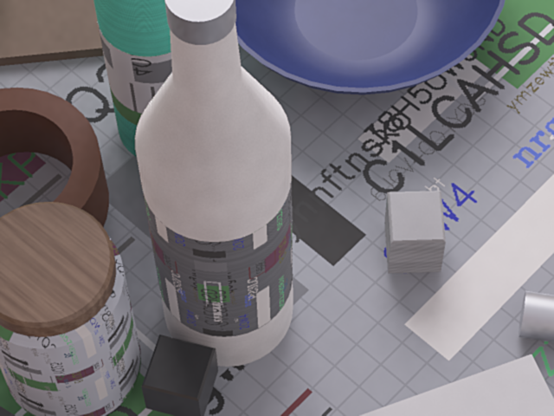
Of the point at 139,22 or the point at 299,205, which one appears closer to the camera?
the point at 139,22

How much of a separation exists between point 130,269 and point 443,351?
0.192 metres

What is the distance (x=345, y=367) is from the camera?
0.914 metres

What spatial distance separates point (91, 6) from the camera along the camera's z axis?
3.396 feet

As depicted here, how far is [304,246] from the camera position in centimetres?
95.4

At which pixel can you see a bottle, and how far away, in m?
[217, 191], 0.749 m

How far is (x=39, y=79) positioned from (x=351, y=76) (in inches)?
7.89

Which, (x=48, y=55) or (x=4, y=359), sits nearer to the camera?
(x=4, y=359)

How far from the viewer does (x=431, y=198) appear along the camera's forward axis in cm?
92.4

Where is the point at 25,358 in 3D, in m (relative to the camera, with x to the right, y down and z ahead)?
(-0.130, 0.078, 0.818)

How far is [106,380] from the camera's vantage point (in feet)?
2.823

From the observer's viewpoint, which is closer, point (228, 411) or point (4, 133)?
point (228, 411)

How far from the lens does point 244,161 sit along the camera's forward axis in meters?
0.744

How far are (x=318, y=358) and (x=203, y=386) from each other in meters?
0.078

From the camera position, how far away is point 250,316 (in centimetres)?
86.6

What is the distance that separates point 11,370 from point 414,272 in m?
0.248

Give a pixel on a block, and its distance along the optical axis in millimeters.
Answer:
(415, 231), 913 millimeters

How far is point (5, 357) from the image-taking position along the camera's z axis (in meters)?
0.833

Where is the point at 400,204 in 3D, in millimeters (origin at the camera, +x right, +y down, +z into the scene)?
(72, -2, 922)
